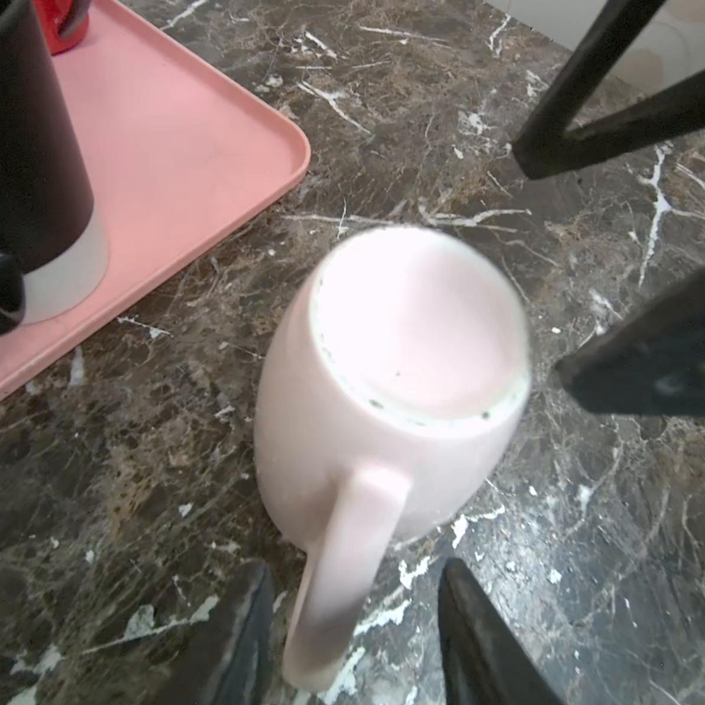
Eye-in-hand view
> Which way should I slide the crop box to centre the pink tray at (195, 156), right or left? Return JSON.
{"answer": "left"}
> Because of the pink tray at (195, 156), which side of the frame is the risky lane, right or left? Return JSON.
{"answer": "left"}
